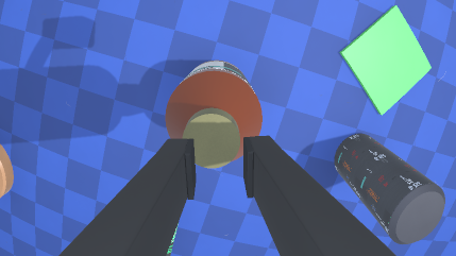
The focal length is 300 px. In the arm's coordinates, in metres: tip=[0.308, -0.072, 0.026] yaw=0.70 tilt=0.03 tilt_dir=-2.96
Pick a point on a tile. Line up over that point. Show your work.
Tile: at (387, 60)
Spot straight below the gripper: (219, 141)
Gap right in the picture: about 0.175 m
Gap up in the picture: about 0.031 m
Picture right, in the arm's axes = (cos(yaw), sin(yaw)) = (cos(0.70), sin(0.70)) = (0.765, 0.644)
Picture up, in the arm's axes = (-sin(yaw), cos(yaw)) = (-0.644, 0.765)
Move = gap right * picture right + gap up * picture up = 0.175 * (0.765, 0.644) + 0.031 * (-0.644, 0.765) = (0.114, 0.136) m
Goal = tip + move = (0.308, -0.072) + (0.114, 0.136) = (0.422, 0.064) m
Distance to move = sqrt(0.114^2 + 0.136^2) = 0.177 m
Lined up already (within 0.02 m)? 0.177 >= 0.02, so no
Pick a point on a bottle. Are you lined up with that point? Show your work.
Bottle: at (214, 122)
Spot straight below the gripper: (219, 141)
Gap right in the picture: about -0.002 m
Gap up in the picture: about 0.010 m
Picture right, in the arm's axes = (cos(yaw), sin(yaw)) = (cos(0.70), sin(0.70)) = (0.765, 0.644)
Picture up, in the arm's axes = (-sin(yaw), cos(yaw)) = (-0.644, 0.765)
Move = gap right * picture right + gap up * picture up = -0.002 * (0.765, 0.644) + 0.010 * (-0.644, 0.765) = (-0.008, 0.006) m
Goal = tip + move = (0.308, -0.072) + (-0.008, 0.006) = (0.300, -0.066) m
Distance to move = sqrt((-0.008)^2 + 0.006^2) = 0.010 m
Lined up (within 0.02 m)? 0.010 < 0.02, so yes
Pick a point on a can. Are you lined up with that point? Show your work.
Can: at (390, 188)
Spot straight below the gripper: (219, 141)
Gap right in the picture: about 0.125 m
Gap up in the picture: about -0.056 m
Picture right, in the arm's axes = (cos(yaw), sin(yaw)) = (cos(0.70), sin(0.70)) = (0.765, 0.644)
Picture up, in the arm's axes = (-sin(yaw), cos(yaw)) = (-0.644, 0.765)
Move = gap right * picture right + gap up * picture up = 0.125 * (0.765, 0.644) + (-0.056) * (-0.644, 0.765) = (0.132, 0.038) m
Goal = tip + move = (0.308, -0.072) + (0.132, 0.038) = (0.440, -0.034) m
Distance to move = sqrt(0.132^2 + 0.038^2) = 0.137 m
Lined up (within 0.02 m)? 0.137 >= 0.02, so no
